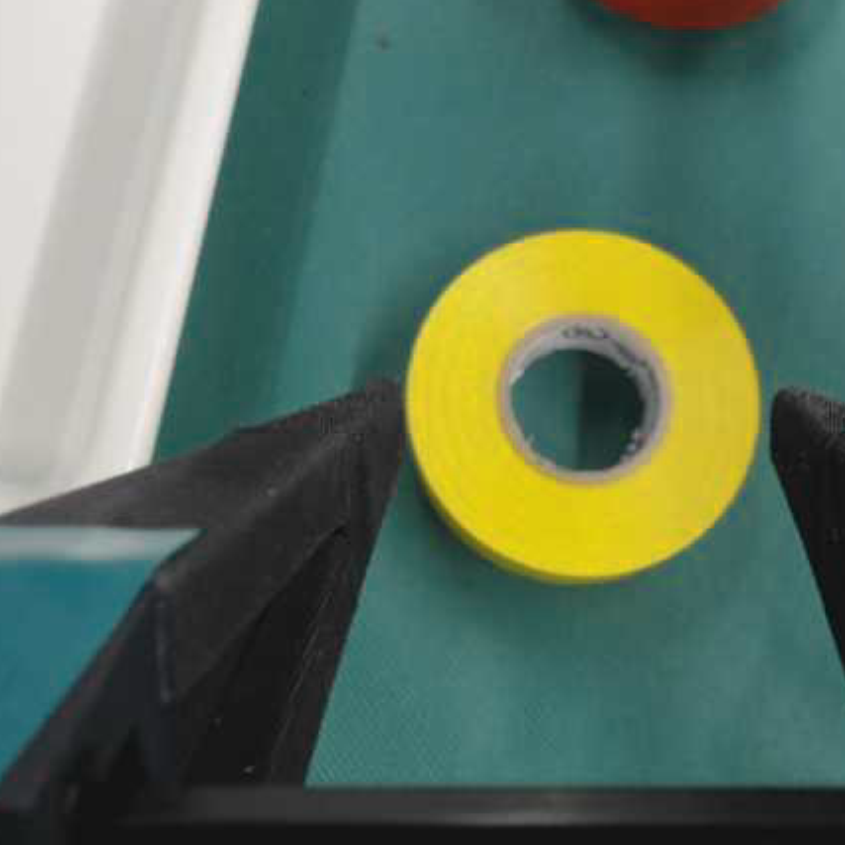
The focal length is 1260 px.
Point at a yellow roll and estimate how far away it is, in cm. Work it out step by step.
Position in the image: (598, 291)
Edges: (583, 232), (583, 580)
Size in the image = 580 - 232 = 348 px
Real size ≈ 7.4 cm
Distance from the camera = focal length · real size / size in the image = 1260 · 7.4 / 348 = 26.8 cm
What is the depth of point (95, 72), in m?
0.286
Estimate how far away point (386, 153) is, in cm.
28.9
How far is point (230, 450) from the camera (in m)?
0.132
